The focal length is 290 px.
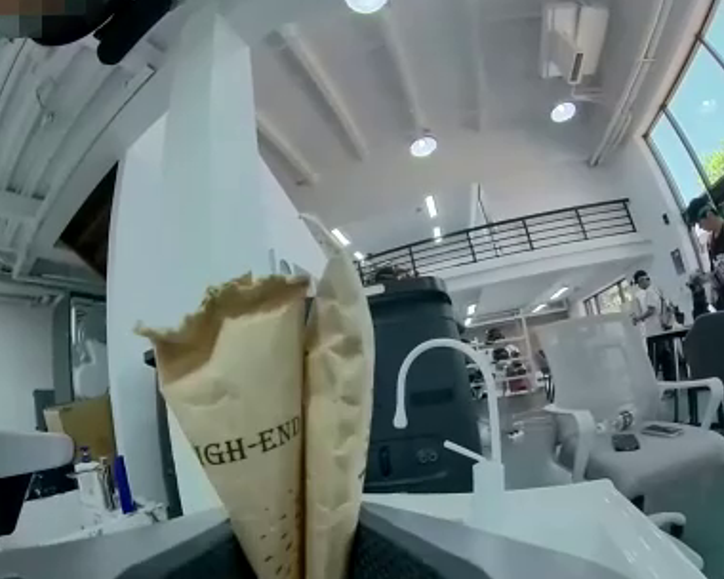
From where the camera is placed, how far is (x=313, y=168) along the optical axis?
19.819 feet

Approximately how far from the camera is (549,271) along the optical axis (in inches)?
195.78

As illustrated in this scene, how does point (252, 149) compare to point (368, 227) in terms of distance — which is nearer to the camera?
point (252, 149)

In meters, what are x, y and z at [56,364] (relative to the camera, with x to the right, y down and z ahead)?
(-2.441, 0.468, 1.470)

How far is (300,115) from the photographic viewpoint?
15.675 feet

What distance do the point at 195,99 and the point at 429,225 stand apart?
18.688 feet

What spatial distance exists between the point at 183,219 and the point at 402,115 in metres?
5.535

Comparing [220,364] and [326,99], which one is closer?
[220,364]

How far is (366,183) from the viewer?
606.1 centimetres

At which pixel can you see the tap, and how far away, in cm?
(486, 463), 45.5 cm

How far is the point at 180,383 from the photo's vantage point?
6.0 cm

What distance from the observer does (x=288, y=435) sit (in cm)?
6.4

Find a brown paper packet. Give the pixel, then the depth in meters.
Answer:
[273, 444], 0.062 meters

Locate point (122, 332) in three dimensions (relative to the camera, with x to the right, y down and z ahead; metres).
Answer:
(-1.173, 0.159, 1.114)

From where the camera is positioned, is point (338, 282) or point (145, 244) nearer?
point (338, 282)

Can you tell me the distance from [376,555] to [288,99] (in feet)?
18.305

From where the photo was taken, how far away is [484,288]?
5.372 m

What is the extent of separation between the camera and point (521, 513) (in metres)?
0.429

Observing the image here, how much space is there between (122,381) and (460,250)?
5567mm
